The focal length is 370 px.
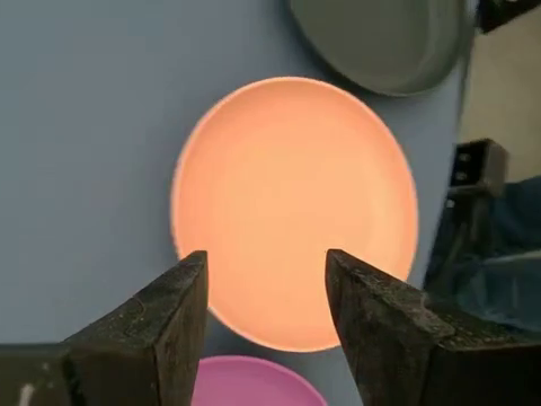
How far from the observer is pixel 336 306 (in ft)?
0.32

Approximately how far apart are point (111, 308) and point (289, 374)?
124 mm

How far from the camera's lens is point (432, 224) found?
330 millimetres

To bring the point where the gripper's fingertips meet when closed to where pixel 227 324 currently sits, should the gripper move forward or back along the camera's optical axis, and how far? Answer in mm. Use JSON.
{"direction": "forward", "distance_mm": 114}

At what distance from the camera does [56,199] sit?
215 millimetres

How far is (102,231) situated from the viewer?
0.734 feet

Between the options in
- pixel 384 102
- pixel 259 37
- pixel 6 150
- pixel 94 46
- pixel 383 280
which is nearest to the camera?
pixel 383 280

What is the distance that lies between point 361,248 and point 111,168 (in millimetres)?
194

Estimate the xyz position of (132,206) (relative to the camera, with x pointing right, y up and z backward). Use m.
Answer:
(-0.091, -0.003, -0.233)

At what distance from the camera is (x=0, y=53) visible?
0.21m

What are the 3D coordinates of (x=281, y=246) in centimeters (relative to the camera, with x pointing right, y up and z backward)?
(0.7, -3.2, -26.7)

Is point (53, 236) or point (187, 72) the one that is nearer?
point (53, 236)

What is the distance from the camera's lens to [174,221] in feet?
0.72

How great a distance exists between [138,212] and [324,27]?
0.702 feet

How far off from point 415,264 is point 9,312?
0.984 ft

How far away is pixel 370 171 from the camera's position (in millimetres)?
303

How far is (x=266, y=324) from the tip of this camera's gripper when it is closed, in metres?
0.14

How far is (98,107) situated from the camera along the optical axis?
232 millimetres

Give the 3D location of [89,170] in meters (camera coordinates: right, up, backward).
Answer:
(-0.116, 0.021, -0.225)

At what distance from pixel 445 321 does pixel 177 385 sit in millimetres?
52

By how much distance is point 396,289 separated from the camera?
3.19 inches

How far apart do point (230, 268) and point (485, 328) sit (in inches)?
7.49

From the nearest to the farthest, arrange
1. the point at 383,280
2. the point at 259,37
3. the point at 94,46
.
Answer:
the point at 383,280 → the point at 94,46 → the point at 259,37

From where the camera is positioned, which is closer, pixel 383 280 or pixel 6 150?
pixel 383 280

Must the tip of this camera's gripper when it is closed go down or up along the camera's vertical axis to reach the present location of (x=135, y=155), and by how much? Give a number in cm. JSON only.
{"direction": "up", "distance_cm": 5.2}

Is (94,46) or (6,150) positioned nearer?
(6,150)

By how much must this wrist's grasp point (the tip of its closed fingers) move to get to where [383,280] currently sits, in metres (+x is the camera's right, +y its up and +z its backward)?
(0.025, 0.002, 0.024)
